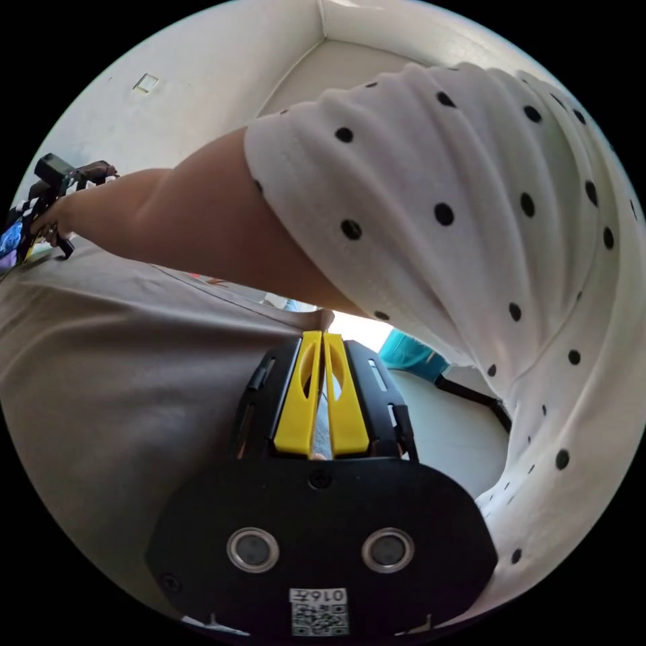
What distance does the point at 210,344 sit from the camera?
8.37 inches

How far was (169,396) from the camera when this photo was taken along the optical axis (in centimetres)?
13.5

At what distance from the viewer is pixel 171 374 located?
6.00 inches

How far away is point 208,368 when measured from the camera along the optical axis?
18.7 centimetres

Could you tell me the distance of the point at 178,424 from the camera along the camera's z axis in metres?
0.12

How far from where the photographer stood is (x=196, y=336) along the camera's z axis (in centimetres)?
20.9
